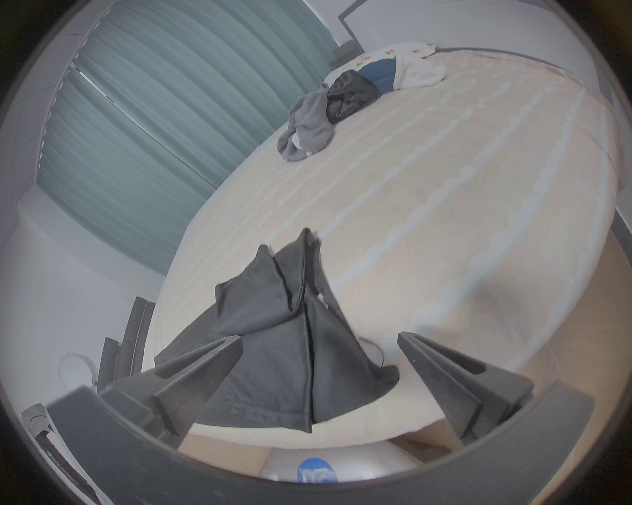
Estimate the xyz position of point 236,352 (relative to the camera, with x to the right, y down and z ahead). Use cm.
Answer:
(-4.4, 5.6, 8.2)

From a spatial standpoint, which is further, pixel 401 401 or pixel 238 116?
pixel 238 116

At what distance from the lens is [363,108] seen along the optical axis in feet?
1.229

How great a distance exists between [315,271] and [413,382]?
0.466ft

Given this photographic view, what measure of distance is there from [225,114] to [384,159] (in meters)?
1.577

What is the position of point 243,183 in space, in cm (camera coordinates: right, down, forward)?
(-30.4, -29.4, 66.0)

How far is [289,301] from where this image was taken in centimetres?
18.3

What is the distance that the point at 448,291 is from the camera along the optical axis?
0.107 meters

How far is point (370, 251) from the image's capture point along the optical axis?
0.168 meters

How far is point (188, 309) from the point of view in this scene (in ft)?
1.252

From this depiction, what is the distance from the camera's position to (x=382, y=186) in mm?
199

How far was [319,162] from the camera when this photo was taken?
1.094 ft

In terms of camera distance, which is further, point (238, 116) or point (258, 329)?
point (238, 116)

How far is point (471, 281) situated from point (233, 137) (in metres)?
1.743

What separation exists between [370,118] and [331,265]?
361 millimetres

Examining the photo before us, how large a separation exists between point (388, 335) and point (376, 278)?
5.0 cm

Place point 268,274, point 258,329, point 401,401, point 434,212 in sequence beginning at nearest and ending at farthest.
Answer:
point 401,401
point 434,212
point 258,329
point 268,274

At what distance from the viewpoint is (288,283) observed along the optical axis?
0.645 ft

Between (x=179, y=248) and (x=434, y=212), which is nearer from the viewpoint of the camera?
(x=434, y=212)

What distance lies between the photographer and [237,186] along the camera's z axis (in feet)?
2.314

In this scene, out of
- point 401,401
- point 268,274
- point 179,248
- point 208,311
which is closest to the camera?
point 401,401

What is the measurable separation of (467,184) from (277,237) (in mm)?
267

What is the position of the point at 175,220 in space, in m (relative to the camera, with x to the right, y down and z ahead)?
(-1.564, -0.362, 1.553)
